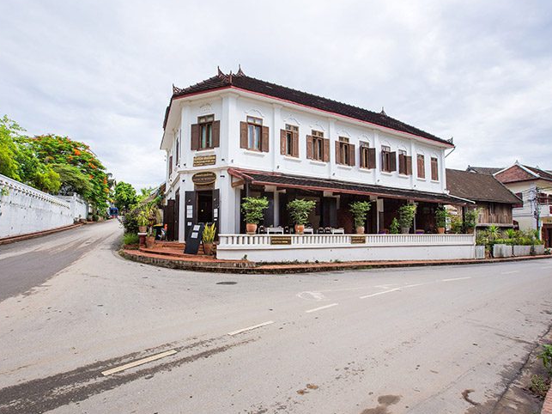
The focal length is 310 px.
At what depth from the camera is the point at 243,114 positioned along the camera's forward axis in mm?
14720

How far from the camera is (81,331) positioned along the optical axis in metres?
4.29

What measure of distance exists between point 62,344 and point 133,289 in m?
3.41

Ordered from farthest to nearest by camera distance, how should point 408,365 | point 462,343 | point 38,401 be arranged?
point 462,343 → point 408,365 → point 38,401

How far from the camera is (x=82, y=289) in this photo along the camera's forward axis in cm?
693

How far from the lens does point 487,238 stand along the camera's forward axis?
22.3m

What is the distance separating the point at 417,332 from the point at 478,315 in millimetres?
2001

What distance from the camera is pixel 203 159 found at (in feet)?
47.2

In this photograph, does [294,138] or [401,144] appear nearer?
[294,138]

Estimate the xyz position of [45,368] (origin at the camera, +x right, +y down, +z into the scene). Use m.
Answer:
(-2.46, 1.73, 3.17)

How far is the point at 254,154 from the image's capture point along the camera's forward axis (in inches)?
584

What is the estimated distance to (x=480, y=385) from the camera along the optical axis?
3330 mm

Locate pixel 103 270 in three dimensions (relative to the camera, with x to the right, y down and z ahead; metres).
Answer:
(-5.41, 2.00, 9.43)

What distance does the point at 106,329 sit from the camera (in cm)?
443

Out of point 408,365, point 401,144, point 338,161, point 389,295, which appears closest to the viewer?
point 408,365

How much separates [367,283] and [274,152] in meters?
8.30

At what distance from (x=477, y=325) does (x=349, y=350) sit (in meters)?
2.74

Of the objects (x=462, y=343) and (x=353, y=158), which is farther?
(x=353, y=158)

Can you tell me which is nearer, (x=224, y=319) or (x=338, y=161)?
(x=224, y=319)

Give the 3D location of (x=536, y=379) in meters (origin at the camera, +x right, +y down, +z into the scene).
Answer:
(2.78, 1.85, 3.47)

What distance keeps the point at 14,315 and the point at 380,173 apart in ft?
61.0

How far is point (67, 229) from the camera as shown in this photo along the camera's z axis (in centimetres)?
2498

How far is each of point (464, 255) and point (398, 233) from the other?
441cm
